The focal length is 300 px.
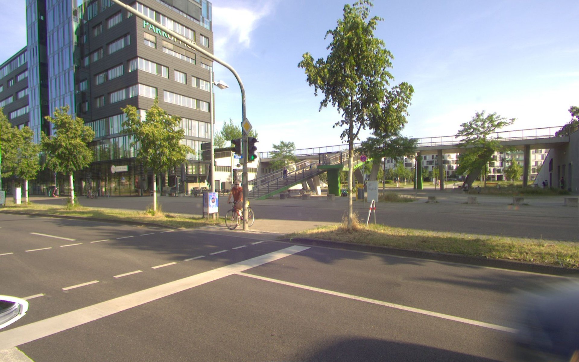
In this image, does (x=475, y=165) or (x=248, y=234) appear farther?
(x=475, y=165)

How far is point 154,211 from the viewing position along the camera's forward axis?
14188 mm

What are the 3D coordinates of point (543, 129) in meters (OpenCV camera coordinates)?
(30.03, -6.44, 35.01)

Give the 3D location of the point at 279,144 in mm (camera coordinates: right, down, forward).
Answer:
(-1718, -6852, 49513)

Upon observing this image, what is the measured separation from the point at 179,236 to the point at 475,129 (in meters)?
34.1

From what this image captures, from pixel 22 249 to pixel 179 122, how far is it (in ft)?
28.9

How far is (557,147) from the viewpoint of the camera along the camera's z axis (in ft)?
129

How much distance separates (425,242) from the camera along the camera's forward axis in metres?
7.09

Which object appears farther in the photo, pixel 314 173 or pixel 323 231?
pixel 314 173

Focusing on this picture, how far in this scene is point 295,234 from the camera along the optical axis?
9.10m

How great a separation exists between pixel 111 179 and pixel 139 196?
763cm

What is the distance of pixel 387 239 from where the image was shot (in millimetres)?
7487

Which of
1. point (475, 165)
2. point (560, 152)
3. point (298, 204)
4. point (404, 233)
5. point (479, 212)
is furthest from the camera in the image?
point (560, 152)

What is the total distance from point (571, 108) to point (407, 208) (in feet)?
159

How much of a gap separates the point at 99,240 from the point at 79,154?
13.0 metres

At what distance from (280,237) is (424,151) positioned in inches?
1612

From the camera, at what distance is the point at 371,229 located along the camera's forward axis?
949 centimetres

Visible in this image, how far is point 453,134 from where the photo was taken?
34.7 metres

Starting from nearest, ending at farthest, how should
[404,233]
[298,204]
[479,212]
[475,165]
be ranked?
1. [404,233]
2. [479,212]
3. [298,204]
4. [475,165]

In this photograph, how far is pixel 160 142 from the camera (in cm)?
1350

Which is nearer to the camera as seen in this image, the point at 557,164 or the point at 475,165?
the point at 475,165

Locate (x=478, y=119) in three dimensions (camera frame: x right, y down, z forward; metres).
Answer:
(21.98, -7.53, 34.59)

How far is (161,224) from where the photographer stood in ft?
37.3
